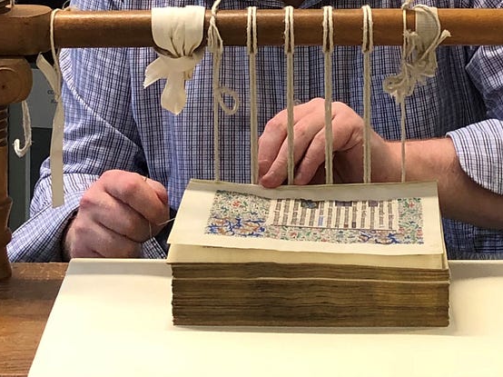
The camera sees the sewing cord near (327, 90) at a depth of 47 inches.
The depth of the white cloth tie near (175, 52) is 46 inches.
